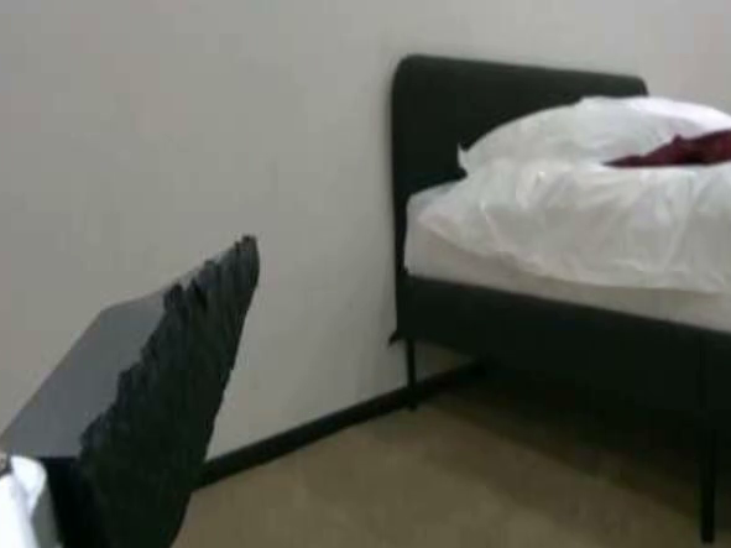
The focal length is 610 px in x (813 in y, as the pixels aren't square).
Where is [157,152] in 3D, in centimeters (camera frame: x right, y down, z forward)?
(-46.1, -20.8, 145.4)

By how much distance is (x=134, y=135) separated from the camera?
4.676 feet

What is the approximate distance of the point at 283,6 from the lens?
1.585 meters

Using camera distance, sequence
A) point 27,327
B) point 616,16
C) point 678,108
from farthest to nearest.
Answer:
point 616,16 > point 678,108 > point 27,327

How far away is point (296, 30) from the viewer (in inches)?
63.35

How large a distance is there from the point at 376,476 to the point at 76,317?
2.329 feet

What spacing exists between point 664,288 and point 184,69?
111.6 centimetres

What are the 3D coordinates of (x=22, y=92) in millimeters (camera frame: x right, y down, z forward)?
(-669, -272, 1309)

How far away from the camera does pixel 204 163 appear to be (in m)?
1.513

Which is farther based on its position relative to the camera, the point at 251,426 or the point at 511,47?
the point at 511,47

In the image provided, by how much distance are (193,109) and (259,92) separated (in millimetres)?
165

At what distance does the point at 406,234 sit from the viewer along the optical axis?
1800mm

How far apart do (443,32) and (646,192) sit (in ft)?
2.969

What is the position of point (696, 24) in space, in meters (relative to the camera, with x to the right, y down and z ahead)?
(1.619, -0.922, 2.742)

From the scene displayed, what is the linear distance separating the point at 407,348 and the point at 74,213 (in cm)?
92.7

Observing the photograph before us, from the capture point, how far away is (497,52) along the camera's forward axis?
200.7 centimetres

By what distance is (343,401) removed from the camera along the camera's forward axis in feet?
5.785

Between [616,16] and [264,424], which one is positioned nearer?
[264,424]

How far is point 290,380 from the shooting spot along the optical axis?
1668 millimetres

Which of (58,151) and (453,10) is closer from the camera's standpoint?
(58,151)

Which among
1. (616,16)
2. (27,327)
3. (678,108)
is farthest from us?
(616,16)

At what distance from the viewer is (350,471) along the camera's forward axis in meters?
1.539

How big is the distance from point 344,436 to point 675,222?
99.9cm
